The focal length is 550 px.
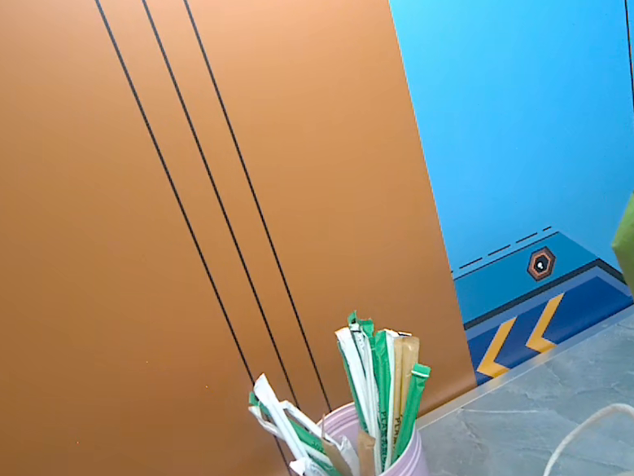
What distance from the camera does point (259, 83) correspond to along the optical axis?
0.59 m

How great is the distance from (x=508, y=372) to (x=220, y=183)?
447 mm

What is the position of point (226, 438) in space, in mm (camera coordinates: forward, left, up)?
(681, 101, -225)

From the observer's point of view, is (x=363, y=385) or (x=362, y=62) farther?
(x=362, y=62)

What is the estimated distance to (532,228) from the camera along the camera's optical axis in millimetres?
709

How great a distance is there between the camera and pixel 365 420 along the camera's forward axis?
49.8 centimetres

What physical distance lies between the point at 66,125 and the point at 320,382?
377mm

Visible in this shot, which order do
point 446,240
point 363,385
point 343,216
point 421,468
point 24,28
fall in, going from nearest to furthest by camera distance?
point 421,468 → point 363,385 → point 24,28 → point 343,216 → point 446,240

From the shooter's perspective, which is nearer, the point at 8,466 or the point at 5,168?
the point at 5,168

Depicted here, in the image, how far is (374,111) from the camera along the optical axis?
2.035 feet

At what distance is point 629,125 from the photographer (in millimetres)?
702

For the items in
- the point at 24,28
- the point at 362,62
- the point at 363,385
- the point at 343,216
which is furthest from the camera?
the point at 343,216

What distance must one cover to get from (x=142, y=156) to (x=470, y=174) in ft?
1.22

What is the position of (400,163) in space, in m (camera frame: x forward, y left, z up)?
(0.642, -0.102, 0.082)

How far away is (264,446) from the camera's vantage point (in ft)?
2.28

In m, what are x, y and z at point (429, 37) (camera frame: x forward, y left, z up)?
(0.616, -0.131, 0.213)

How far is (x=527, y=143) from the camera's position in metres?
0.68

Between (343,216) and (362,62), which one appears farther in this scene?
(343,216)

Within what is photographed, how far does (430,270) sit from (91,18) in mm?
435

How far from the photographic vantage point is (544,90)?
0.66 meters

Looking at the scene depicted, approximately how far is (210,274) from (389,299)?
21.5 centimetres

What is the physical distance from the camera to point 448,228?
0.68 meters

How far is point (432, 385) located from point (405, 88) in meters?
0.37
